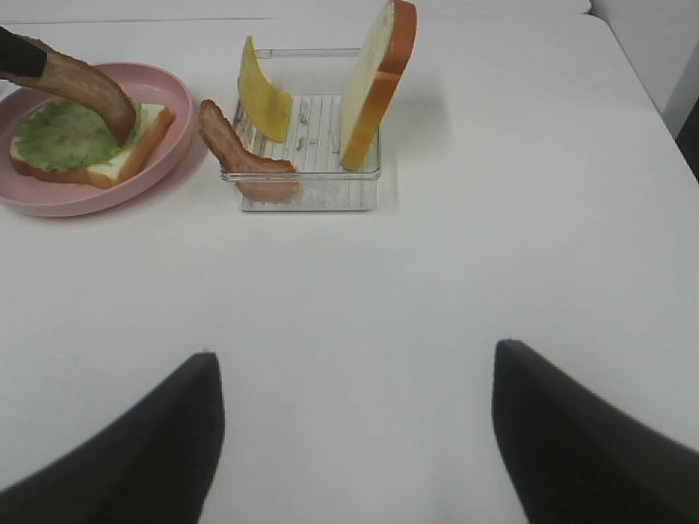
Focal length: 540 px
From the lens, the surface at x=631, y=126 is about 52.7 centimeters away.
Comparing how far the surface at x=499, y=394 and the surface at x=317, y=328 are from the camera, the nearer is the surface at x=499, y=394.
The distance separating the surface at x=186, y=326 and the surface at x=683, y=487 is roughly 37.6 centimeters.
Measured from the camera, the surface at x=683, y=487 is 6.5 centimeters away.
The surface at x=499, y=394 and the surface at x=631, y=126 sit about 49.6 centimeters from each other.
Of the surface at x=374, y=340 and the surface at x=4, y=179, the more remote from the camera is the surface at x=4, y=179.
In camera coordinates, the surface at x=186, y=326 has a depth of 40.4 centimeters.
